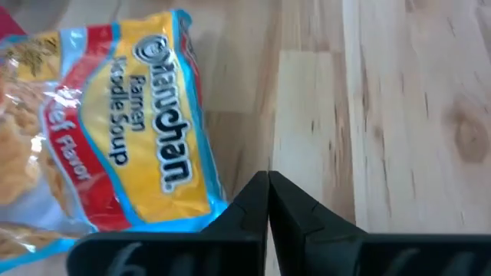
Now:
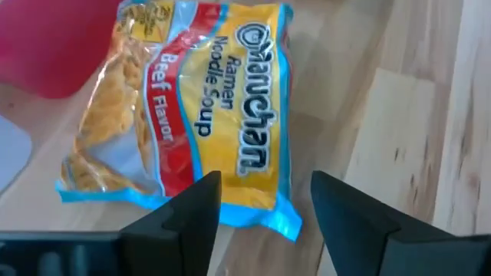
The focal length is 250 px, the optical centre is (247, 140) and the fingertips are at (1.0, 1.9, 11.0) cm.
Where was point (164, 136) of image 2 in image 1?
[80, 177]
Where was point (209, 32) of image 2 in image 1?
[105, 56]
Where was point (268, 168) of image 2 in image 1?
[193, 177]
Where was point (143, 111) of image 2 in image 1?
[49, 157]
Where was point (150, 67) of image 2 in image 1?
[46, 109]
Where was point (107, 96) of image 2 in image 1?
[4, 152]
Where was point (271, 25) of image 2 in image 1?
[168, 34]
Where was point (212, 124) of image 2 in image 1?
[127, 150]
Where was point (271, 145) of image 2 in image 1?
[190, 154]
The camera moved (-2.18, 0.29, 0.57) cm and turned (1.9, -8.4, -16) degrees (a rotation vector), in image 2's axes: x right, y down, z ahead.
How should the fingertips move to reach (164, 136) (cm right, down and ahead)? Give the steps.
Match in image 1: (80, 177)
Lens distortion: small
Corrected for the turn = (80, 177) rotated by (-1.9, 8.4, 16) degrees = (124, 143)
Disparity in x = 124 − 164 = -40 px
Pixels from centre = 124 − 247 = -123 px
Depth = (focal length × move right − pixels from centre × move ahead) / disparity = (250 × (-2.18) − (-123) × 0.57) / (-40) = (-545 − (-70.11)) / (-40) = -474.89 / (-40) = 11.9 cm
Right of the camera = (x − centre x) × depth / focal length = (164 − 247) × 11.9 / 250 = -4.0 cm
Down from the camera = (y − centre y) × depth / focal length = (136 − 140) × 11.9 / 250 = -0.2 cm
Offset = (right, down, depth) − fingertips = (-4.0, -0.2, 11.9) − (1.0, 1.9, 11.0) = (-5.0, -2.1, 0.9) cm
Between the fingers? no
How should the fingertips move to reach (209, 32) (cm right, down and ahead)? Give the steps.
Match in image 1: (105, 56)
Lens distortion: small
Corrected for the turn = (105, 56) rotated by (-1.9, 8.4, 16) degrees = (176, 41)
Disparity in x = 176 − 209 = -33 px
Pixels from centre = 176 − 247 = -71 px
Depth = (focal length × move right − pixels from centre × move ahead) / disparity = (250 × (-2.18) − (-71) × 0.57) / (-33) = (-545 − (-40.47)) / (-33) = -504.53 / (-33) = 15.3 cm
Right of the camera = (x − centre x) × depth / focal length = (209 − 247) × 15.3 / 250 = -2.3 cm
Down from the camera = (y − centre y) × depth / focal length = (32 − 140) × 15.3 / 250 = -6.6 cm
Offset = (right, down, depth) − fingertips = (-2.3, -6.6, 15.3) − (1.0, 1.9, 11.0) = (-3.3, -8.5, 4.3) cm
Between the fingers? no
